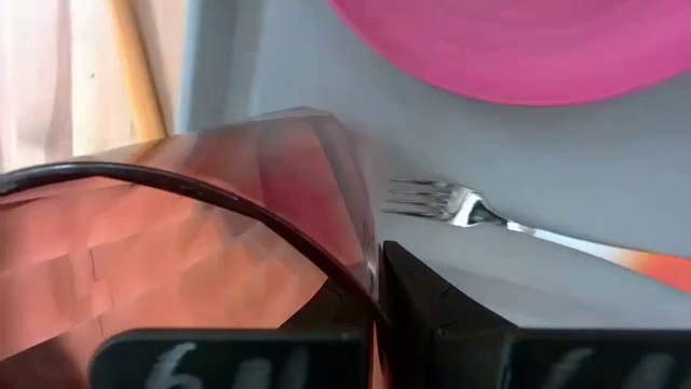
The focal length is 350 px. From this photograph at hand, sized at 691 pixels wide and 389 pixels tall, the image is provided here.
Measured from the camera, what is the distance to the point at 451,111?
8.05 inches

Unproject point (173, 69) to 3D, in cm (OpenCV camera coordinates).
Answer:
(-11.2, -8.2, 22.2)

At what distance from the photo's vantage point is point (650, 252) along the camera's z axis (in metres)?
0.21

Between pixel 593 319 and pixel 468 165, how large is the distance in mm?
116

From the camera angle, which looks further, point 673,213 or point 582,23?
point 673,213

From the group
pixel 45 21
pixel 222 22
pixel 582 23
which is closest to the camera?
pixel 582 23

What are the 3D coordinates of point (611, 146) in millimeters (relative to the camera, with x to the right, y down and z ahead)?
(150, -29, 197)

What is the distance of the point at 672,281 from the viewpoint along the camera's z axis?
208 mm

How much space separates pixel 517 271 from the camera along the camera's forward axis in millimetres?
216

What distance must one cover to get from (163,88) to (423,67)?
0.17 meters

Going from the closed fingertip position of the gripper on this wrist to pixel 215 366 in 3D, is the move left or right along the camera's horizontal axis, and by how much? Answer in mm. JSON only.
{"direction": "left", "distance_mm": 24}

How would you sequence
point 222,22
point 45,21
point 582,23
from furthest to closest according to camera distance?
point 45,21 > point 222,22 > point 582,23

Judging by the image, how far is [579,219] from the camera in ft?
0.69

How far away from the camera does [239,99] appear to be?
21.7 centimetres

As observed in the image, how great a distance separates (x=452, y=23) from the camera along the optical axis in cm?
17.8

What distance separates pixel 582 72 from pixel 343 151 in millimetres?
131

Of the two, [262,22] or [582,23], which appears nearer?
[582,23]

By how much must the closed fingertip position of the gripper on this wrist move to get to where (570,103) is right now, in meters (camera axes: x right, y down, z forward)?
(0.093, -0.063, 0.051)

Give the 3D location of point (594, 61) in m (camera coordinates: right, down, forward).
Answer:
(0.120, -0.066, 0.169)

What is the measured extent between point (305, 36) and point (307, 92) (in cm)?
3.2

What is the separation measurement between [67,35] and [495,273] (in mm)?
314

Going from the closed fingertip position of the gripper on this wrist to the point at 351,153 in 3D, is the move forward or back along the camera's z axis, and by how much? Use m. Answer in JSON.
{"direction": "forward", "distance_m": 0.110}

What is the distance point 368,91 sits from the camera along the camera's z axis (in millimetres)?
208

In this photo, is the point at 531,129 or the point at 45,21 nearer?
the point at 531,129

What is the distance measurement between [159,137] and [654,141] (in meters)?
0.30

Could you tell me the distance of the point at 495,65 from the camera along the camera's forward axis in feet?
0.56

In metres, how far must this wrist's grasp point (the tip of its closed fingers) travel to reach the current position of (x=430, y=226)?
0.12
